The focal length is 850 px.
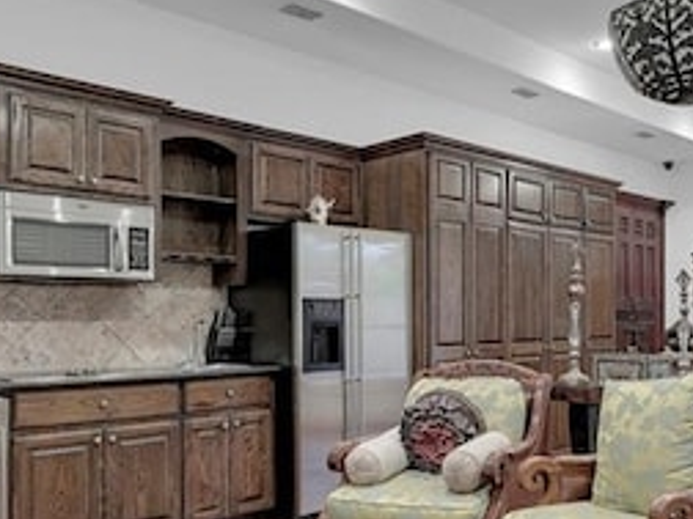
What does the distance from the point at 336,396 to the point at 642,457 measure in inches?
92.5

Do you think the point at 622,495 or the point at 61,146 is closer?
the point at 622,495

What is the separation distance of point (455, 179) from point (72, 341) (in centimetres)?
244

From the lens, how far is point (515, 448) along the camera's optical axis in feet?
11.0

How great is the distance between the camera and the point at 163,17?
5.14 meters

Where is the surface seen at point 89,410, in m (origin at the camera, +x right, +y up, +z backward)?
(-1.17, -0.72, -4.23)

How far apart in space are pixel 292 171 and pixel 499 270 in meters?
1.54

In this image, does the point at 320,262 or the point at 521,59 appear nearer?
the point at 320,262

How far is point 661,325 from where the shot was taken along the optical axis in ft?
27.7

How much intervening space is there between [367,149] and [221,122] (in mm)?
1073

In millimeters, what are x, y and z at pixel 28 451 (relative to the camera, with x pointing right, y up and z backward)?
(-1373, -865, -4055)

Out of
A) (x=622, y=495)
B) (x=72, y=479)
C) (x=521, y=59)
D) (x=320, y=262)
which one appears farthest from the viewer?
(x=521, y=59)

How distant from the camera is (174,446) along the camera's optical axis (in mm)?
4471

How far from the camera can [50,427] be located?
412 cm

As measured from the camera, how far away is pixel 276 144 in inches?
209

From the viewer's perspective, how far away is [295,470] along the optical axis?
4779 mm

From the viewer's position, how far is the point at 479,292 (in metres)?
5.64

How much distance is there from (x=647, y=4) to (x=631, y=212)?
188 inches

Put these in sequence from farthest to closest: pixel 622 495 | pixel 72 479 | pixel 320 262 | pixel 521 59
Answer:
pixel 521 59 > pixel 320 262 > pixel 72 479 > pixel 622 495

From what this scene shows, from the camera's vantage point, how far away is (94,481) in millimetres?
4221

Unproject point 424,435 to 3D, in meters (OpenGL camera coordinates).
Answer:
(0.36, -0.77, -3.67)

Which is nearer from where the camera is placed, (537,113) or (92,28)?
(92,28)

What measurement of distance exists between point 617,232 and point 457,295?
2676 mm
